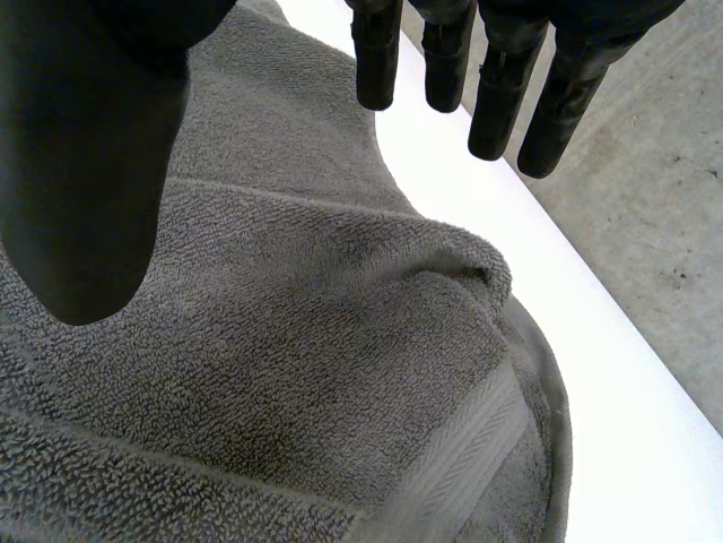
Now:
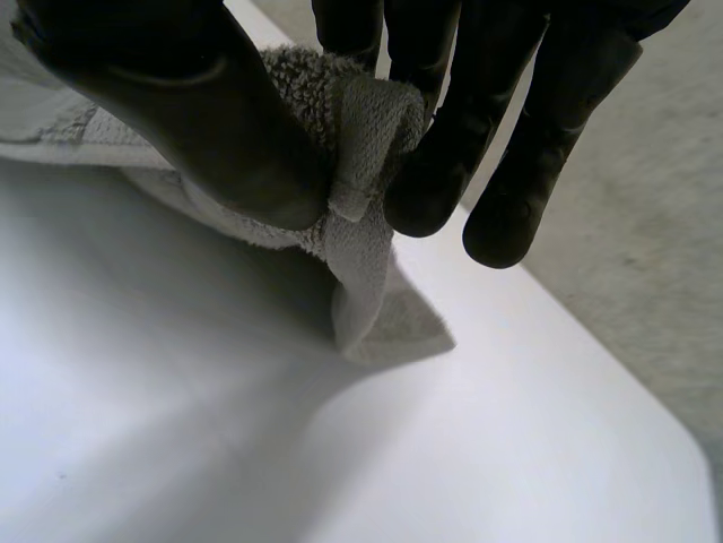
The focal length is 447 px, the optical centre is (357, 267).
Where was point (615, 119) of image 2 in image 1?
out of view
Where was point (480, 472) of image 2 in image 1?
out of view
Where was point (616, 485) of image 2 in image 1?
out of view
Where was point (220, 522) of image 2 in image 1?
out of view
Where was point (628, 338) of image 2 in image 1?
out of view
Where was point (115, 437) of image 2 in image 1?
out of view
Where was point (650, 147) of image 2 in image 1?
out of view
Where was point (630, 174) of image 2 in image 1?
out of view
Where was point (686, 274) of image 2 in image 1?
out of view
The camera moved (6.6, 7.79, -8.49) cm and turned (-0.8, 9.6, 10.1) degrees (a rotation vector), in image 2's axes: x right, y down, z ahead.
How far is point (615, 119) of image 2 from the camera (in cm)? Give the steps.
In image 1: out of view, so can't triangulate
Estimated depth ≈ 56.5 cm
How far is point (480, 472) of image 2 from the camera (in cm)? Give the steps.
In image 1: out of view, so can't triangulate
Estimated depth ≈ 32.0 cm
